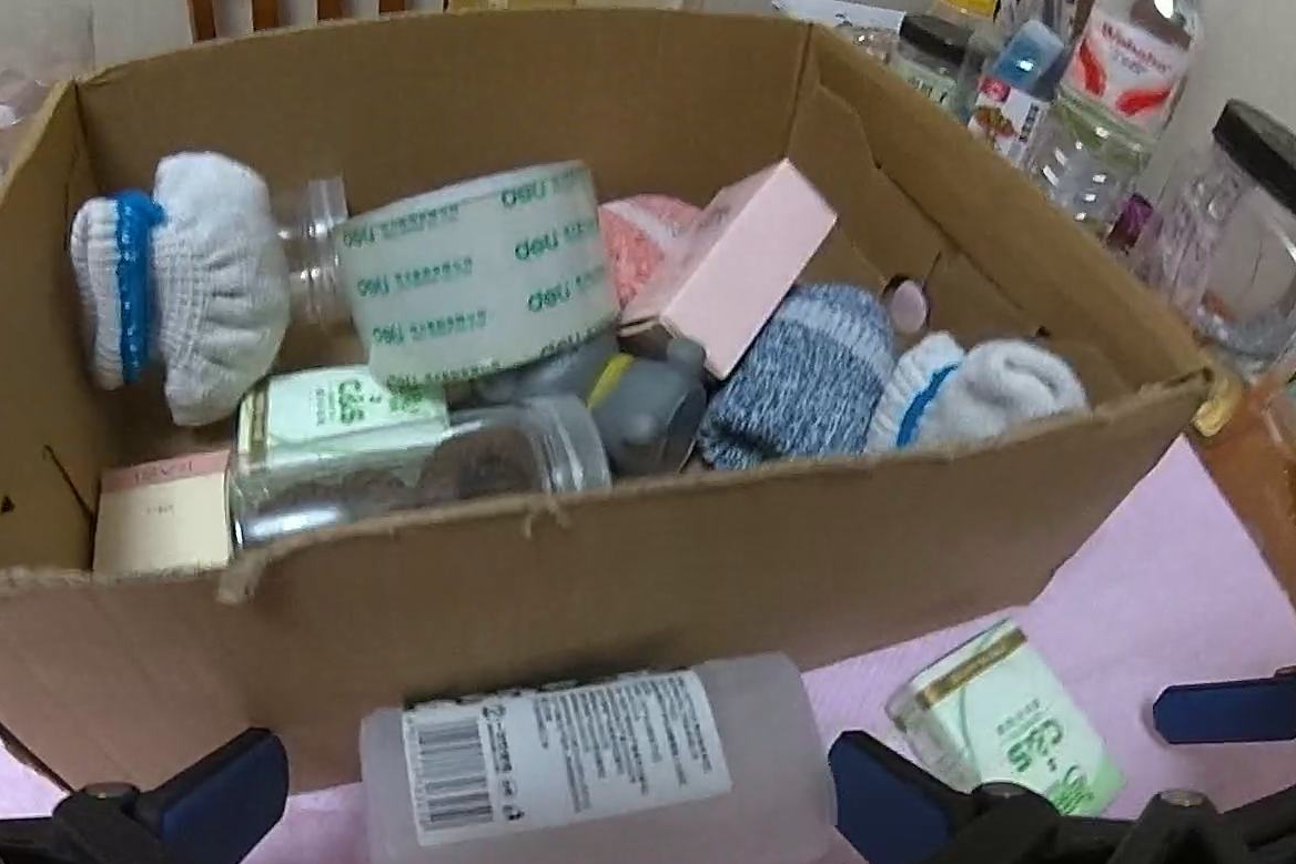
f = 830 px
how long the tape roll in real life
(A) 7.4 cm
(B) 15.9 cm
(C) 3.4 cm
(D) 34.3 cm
(A) 7.4 cm
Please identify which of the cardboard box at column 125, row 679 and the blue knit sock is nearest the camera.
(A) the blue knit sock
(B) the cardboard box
(B) the cardboard box
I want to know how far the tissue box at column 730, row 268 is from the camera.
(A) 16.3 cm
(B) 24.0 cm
(B) 24.0 cm
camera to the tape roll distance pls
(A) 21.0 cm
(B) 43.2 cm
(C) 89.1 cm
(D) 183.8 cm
(A) 21.0 cm
